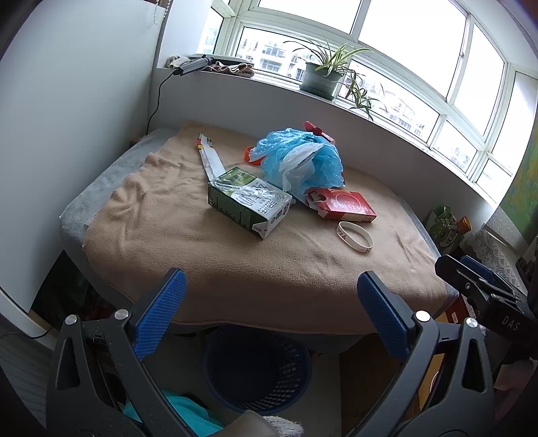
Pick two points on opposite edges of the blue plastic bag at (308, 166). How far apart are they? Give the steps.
Actual size ~ 15.7 cm
Endpoints: (261, 139), (341, 186)
Size in pixels = sqrt((341 - 261)**2 + (186 - 139)**2) = 93 px
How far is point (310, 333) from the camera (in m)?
0.285
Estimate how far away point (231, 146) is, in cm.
48.7
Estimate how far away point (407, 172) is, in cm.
59.5
